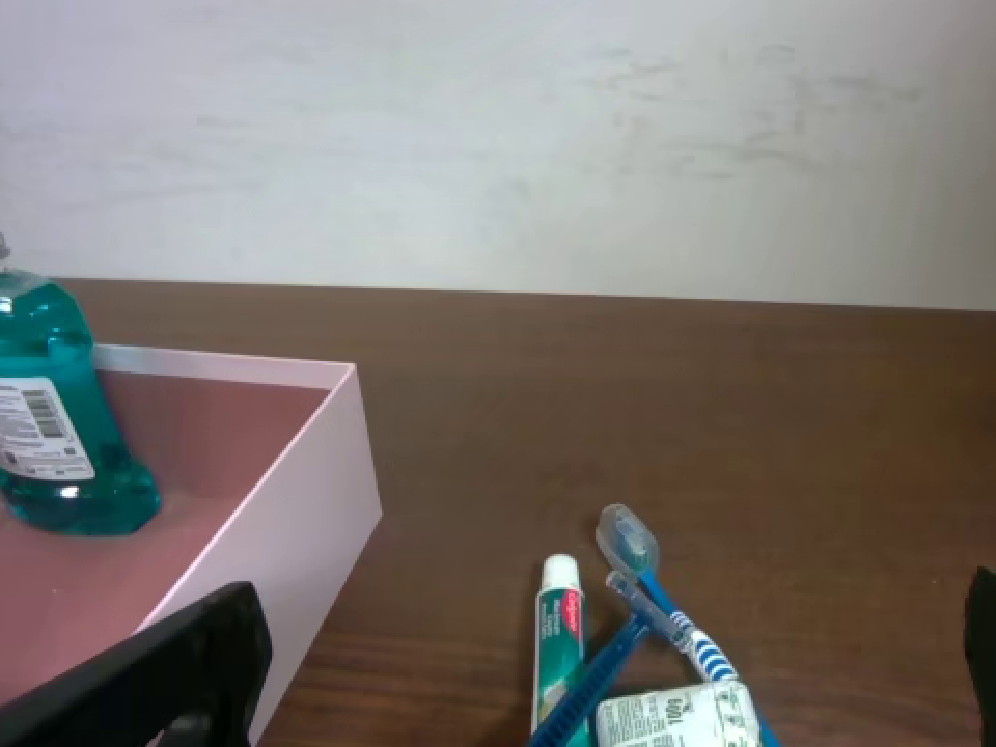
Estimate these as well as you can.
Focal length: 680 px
Question: If the image were mirrored left-to-right, which side would the blue toothbrush at (625, 540) be on relative to the teal bottle at (11, 341), right or left?
Options: right | left
Answer: left

Question: Counting items across the picture from one side, which side, right or left, should you count from for the teal bottle at (11, 341) to be counted after the toothpaste tube at (561, 640)?
Options: left | right
Answer: right

Question: In top-left-origin pixel coordinates, would checking whether the y of the teal bottle at (11, 341) exceeds the y of the toothpaste tube at (561, 640) return true?
Options: no | yes
Answer: no

Question: Rotating the picture 90 degrees counterclockwise, which would sit farther left, the teal bottle at (11, 341) or the blue toothbrush at (625, 540)?
Options: the teal bottle | the blue toothbrush
Answer: the teal bottle

